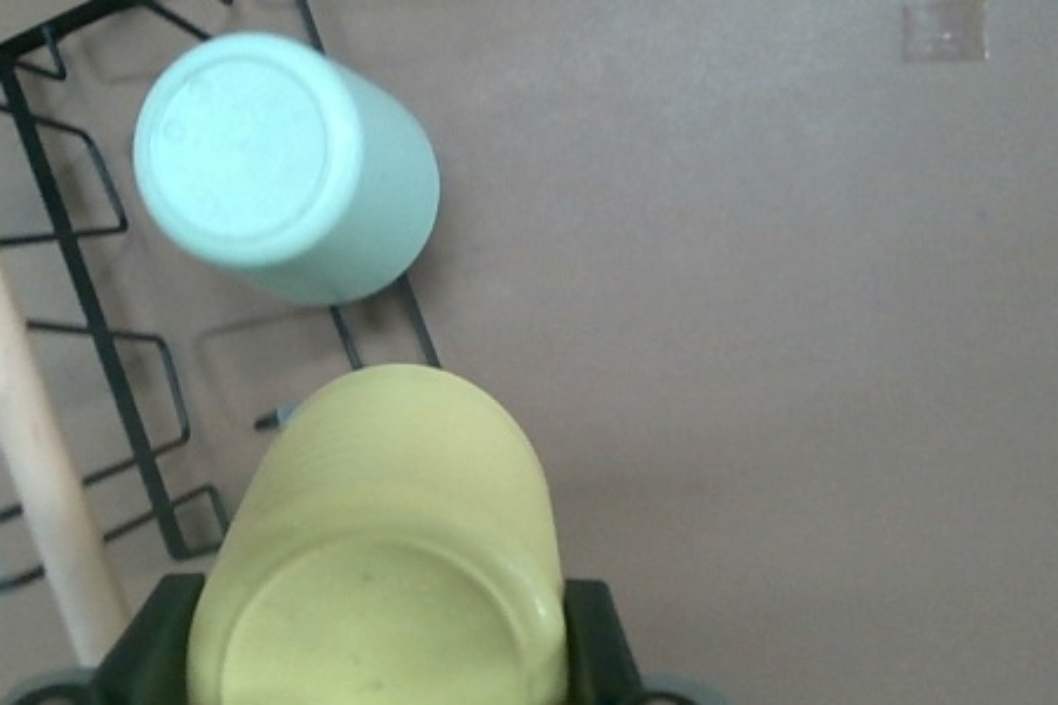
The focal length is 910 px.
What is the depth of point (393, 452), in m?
0.15
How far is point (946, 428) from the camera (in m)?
0.34
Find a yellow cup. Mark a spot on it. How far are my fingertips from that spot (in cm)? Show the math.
Where the fingertips would meet: at (390, 621), depth ≈ 16.4 cm
Yellow cup: at (379, 633), depth ≈ 12.9 cm
Ahead = object depth − fingertip depth = 12.9 − 16.4 = -3.5 cm
Right of the fingertips ≈ 0.1 cm
Down from the fingertips ≈ -1.1 cm
Distance = √(ahead² + right² + down²) = √((-3.5)² + 0.1² + (-1.1)²) = 3.7 cm
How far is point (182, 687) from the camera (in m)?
0.14
